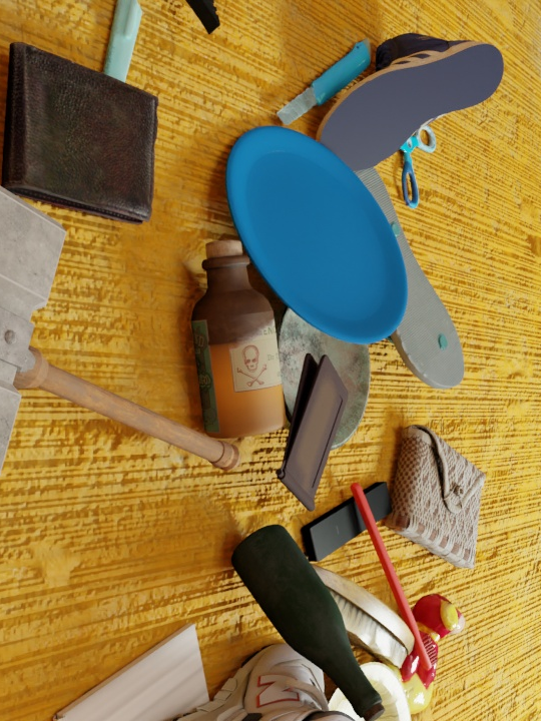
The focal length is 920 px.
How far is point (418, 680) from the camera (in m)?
0.952
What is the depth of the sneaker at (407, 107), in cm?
98.0
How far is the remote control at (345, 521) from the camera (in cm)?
92.6
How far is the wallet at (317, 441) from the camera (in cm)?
78.8
